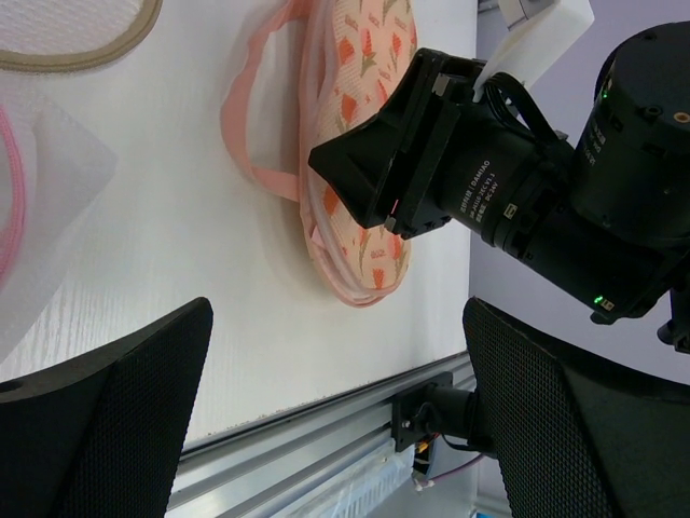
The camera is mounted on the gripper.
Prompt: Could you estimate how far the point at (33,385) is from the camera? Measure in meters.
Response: That's 0.078 meters.

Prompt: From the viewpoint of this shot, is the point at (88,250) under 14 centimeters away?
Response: No.

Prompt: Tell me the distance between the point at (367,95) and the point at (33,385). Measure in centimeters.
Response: I'd say 32.4 centimeters.

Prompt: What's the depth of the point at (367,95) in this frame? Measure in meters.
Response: Close to 0.349 meters.

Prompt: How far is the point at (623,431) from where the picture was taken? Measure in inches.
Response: Its depth is about 2.7 inches.

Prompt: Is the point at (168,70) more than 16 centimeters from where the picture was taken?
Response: Yes.

